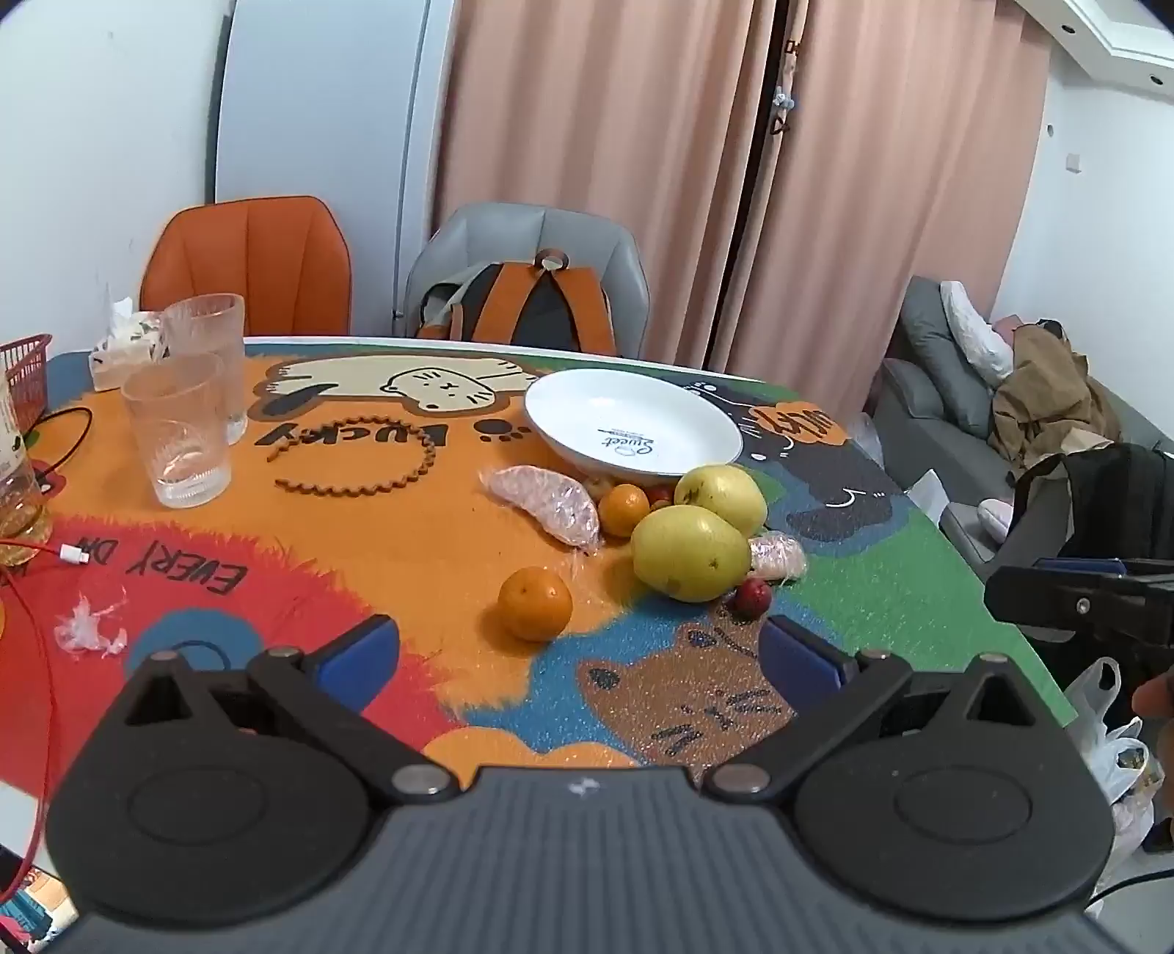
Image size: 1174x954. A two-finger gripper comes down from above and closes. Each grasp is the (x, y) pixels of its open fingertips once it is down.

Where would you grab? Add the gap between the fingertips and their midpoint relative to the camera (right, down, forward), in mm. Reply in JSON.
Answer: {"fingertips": [[478, 611], [585, 628]], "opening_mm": 63, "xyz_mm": [-29, 77, 312]}

